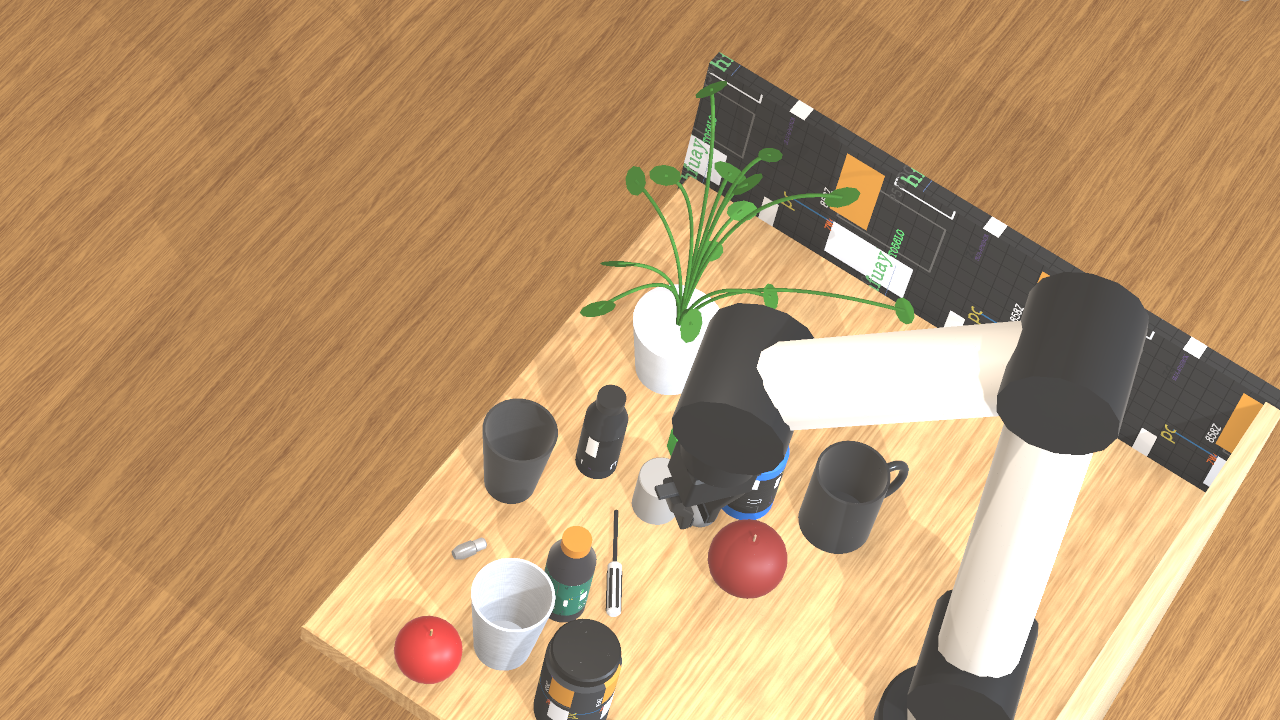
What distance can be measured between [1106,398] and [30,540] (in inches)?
67.69

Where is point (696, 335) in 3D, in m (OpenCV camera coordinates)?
(0.058, -0.025, 3.141)

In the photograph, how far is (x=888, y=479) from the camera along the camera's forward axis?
313.7cm

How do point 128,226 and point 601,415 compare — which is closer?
point 601,415

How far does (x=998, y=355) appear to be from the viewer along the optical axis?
8.326ft

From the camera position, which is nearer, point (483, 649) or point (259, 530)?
point (483, 649)

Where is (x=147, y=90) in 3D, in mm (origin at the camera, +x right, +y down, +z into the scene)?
(-672, -368, 4163)

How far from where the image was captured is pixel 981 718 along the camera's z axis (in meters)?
2.928

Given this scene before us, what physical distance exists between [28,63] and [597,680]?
1629mm

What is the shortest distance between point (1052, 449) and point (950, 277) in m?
0.769

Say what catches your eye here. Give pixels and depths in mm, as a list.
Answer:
- bottle [571, 573]: 3027 mm
- cylinder [646, 493]: 3142 mm

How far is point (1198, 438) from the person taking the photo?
3.247m

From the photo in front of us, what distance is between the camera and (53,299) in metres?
3.956

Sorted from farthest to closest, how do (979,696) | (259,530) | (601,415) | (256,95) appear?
(256,95)
(259,530)
(601,415)
(979,696)

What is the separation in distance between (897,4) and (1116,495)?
4.387ft

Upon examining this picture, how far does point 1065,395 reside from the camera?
2.486 metres

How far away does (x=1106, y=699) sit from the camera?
3351 millimetres

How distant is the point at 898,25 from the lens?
441.7 cm
